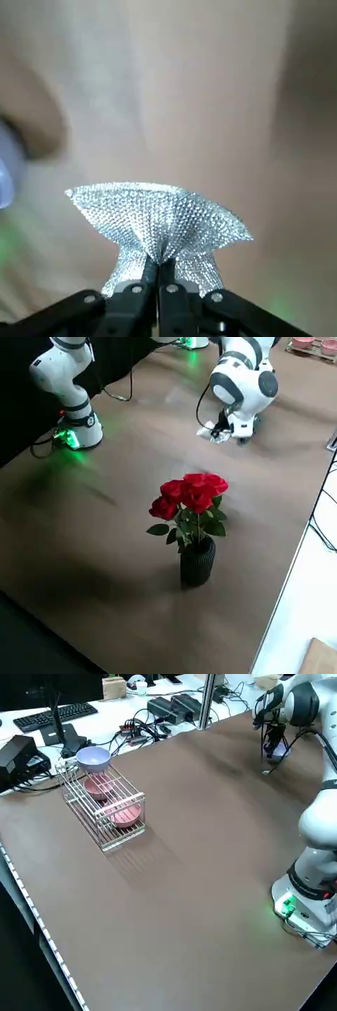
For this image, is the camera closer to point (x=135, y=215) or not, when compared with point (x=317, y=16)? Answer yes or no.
Yes
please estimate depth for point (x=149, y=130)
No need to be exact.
30 cm
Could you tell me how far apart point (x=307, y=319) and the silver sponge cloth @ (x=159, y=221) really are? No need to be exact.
43 cm
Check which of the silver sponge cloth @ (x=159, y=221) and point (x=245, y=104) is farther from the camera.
Point (x=245, y=104)
